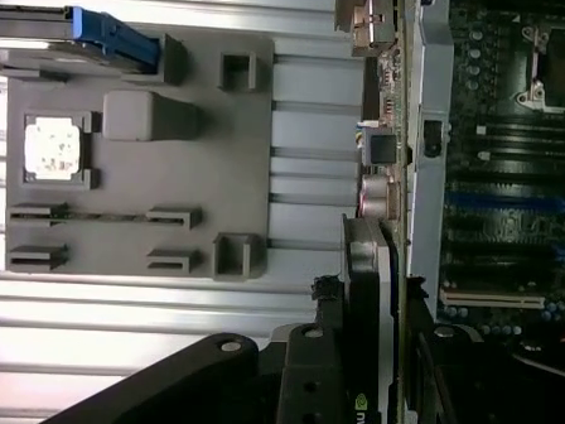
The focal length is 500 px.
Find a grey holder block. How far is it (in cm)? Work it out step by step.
Location: (237, 253)
Endpoints: (238, 234), (238, 280)
Size in the image = 280 - 234 = 46 px
True size ≈ 3.8 cm
Distance = focal length · true size / size in the image = 500 · 3.8 / 46 = 41.3 cm
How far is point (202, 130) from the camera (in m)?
0.42
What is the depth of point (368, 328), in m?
0.13
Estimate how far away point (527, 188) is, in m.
0.42
